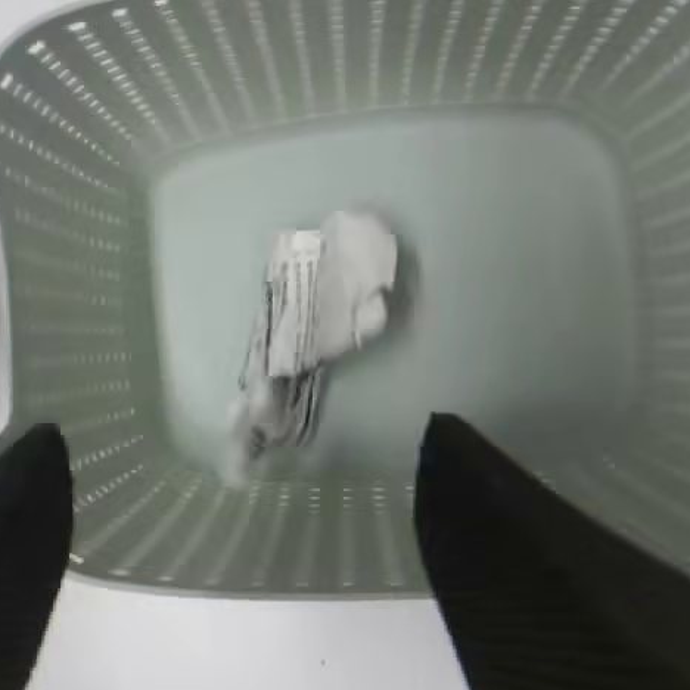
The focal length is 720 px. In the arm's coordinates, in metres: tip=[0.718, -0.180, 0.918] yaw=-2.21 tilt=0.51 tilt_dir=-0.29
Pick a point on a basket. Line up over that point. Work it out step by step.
Basket: at (42, 220)
Where the gripper would land: (310, 415)
Offset right in the picture ≈ -0.072 m
Offset up in the picture ≈ 0.060 m
Picture right, in the arm's axes = (cos(yaw), sin(yaw)) = (cos(-2.21), sin(-2.21)) = (-0.597, -0.803)
Picture up, in the arm's axes = (-sin(yaw), cos(yaw)) = (0.803, -0.597)
Move = offset right · picture right + offset up · picture up = -0.072 · (-0.597, -0.803) + 0.060 · (0.803, -0.597) = (0.091, 0.022) m
Goal = tip + move = (0.718, -0.180) + (0.091, 0.022) = (0.809, -0.158) m
Distance to move = √(0.091² + 0.022²) = 0.094 m
Lined up before the move (within 0.02 m)? 0.094 ≥ 0.02, so no
